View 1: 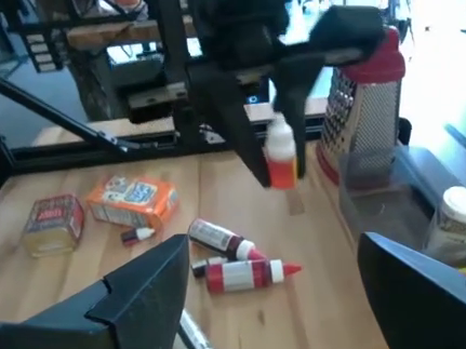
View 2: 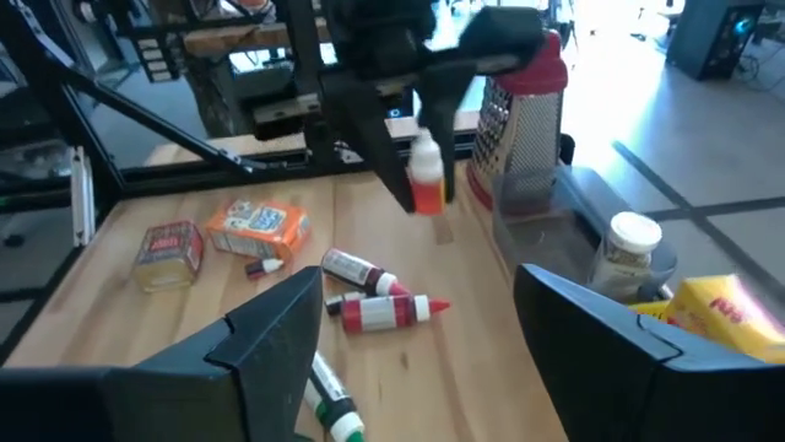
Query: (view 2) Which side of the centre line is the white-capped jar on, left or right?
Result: Right.
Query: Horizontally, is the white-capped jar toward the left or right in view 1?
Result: Right.
